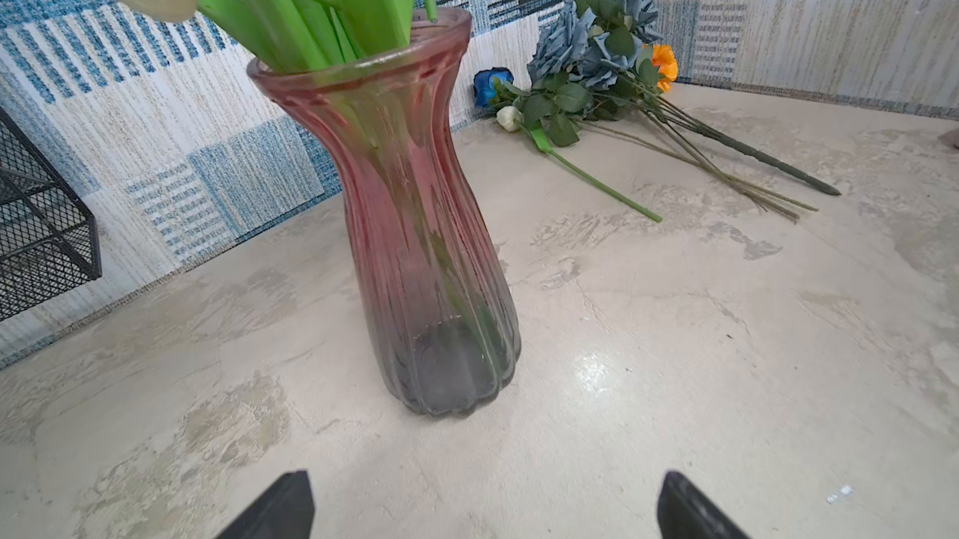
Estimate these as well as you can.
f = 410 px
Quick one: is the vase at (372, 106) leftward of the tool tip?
Yes
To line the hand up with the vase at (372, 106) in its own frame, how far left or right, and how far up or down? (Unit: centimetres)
Left: 4.0 centimetres, up: 6.8 centimetres
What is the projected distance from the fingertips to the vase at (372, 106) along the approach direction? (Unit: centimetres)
Approx. 10.5 centimetres
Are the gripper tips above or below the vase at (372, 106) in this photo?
Below
